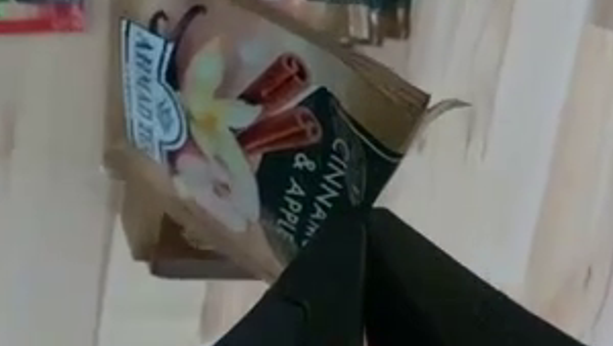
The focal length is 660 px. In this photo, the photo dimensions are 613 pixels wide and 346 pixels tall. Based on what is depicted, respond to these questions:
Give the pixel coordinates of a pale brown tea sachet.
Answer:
(236, 132)

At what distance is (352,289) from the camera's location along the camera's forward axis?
7.6 cm

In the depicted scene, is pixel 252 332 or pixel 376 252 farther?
pixel 376 252

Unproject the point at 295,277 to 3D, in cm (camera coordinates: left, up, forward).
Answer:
(0.1, -1.2, 8.0)

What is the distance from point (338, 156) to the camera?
104 mm

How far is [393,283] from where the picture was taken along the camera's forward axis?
0.265 feet

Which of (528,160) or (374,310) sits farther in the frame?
(528,160)

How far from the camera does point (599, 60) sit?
1.148 feet

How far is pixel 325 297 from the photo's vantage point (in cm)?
7.4

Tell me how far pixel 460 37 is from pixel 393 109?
0.777 ft

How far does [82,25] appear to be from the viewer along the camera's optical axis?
0.254m

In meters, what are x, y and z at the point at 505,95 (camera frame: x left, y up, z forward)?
(-0.100, 0.039, 0.334)

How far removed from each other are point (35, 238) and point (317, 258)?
214 mm

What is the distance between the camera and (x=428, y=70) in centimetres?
31.5

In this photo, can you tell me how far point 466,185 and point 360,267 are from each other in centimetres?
26.6

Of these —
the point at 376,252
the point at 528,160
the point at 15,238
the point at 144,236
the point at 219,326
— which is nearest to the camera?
the point at 376,252

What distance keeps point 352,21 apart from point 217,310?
5.83 inches

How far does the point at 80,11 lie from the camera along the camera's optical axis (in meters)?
0.252
